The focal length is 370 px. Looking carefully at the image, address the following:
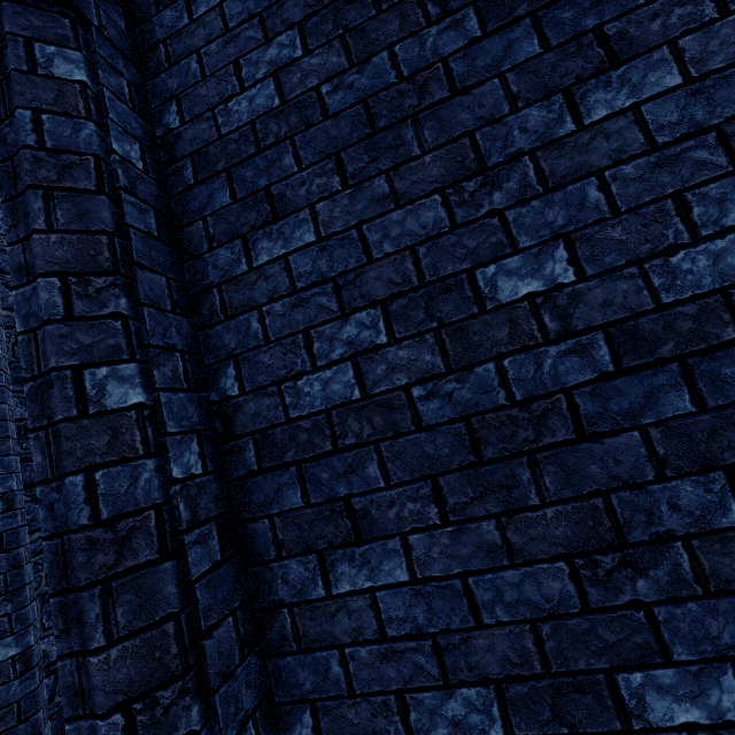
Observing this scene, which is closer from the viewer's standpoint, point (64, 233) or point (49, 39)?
point (64, 233)

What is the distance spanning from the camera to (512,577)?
1.35 metres

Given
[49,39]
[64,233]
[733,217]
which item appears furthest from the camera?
[49,39]

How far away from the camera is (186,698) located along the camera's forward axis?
1236mm

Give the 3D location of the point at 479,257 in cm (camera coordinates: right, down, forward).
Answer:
(45, -44, 148)

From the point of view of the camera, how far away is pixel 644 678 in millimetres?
1218

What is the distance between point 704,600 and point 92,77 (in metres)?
3.23

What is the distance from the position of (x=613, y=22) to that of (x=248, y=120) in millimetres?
1614

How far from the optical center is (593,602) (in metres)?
1.28

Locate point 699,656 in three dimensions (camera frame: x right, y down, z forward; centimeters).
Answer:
(107, 93, 118)

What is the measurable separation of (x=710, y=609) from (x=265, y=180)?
2409 mm

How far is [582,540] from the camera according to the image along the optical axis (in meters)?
1.30

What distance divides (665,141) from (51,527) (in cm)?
257

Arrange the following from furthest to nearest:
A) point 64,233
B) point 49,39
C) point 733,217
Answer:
point 49,39 > point 64,233 > point 733,217

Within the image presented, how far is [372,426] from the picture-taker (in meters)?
1.54

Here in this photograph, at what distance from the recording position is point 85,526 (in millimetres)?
1238

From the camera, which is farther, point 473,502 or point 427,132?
point 427,132

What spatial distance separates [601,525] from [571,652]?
0.45 metres

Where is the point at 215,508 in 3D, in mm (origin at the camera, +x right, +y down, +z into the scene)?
(-655, 606, 1583)

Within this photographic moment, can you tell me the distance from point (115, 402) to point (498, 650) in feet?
5.53

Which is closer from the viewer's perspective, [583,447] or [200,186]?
[583,447]

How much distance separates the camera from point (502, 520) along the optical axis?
138 centimetres

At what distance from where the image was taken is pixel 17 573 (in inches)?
143
